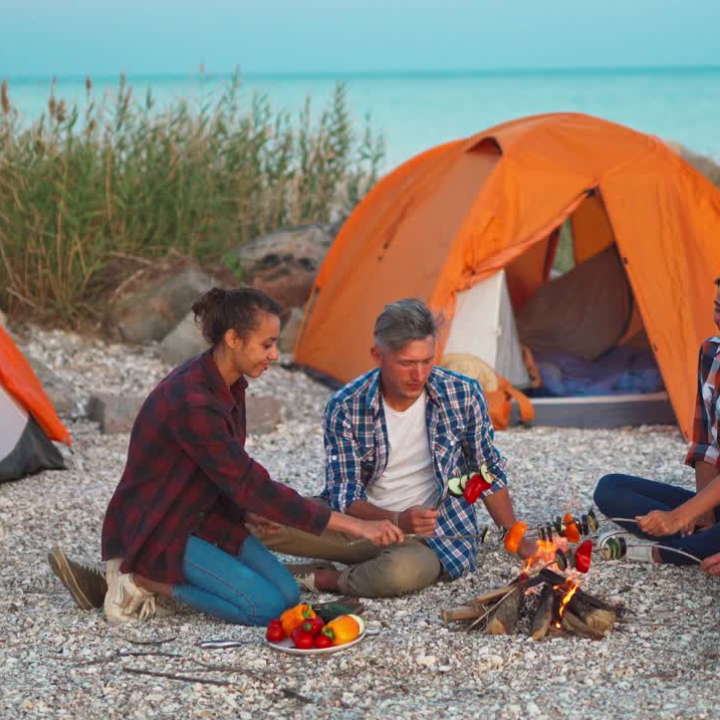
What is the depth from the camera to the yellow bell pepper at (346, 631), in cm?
369.1
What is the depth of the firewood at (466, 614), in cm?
387.5
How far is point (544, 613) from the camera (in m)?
3.805
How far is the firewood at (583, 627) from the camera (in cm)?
378.5
